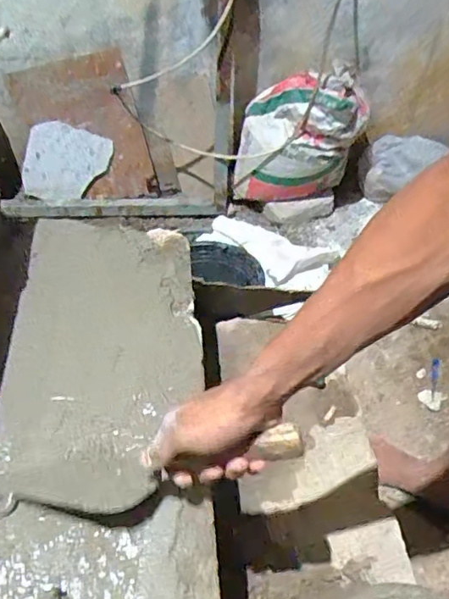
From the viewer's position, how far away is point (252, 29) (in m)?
1.383

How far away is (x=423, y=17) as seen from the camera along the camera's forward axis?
1.480 metres

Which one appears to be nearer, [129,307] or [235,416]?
[235,416]

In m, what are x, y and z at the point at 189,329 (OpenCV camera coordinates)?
(-0.048, 0.040, 0.722)

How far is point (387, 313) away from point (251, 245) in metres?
1.122

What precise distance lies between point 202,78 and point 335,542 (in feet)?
4.057

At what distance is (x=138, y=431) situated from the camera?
1.961ft

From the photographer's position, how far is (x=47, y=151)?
163.4cm

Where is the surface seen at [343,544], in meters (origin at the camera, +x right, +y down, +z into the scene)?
(0.171, 0.351, 0.762)

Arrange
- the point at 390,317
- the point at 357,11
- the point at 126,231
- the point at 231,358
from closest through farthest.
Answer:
the point at 390,317
the point at 126,231
the point at 231,358
the point at 357,11

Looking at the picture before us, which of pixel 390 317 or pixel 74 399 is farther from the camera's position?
pixel 74 399

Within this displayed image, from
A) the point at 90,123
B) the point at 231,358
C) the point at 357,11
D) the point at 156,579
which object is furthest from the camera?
the point at 90,123

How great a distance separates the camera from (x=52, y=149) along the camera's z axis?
1.634 meters

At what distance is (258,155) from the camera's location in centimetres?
151.0

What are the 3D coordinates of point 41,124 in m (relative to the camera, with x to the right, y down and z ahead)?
(-0.533, -0.509, 1.577)

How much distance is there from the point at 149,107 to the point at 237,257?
0.504 m

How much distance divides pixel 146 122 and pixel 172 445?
1.222m

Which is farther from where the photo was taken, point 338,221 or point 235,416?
point 338,221

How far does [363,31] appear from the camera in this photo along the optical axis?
1468 millimetres

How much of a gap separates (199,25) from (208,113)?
0.804 ft

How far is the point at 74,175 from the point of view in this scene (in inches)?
65.98

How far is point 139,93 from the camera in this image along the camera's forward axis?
1.482 m

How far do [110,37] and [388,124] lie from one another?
0.825 meters
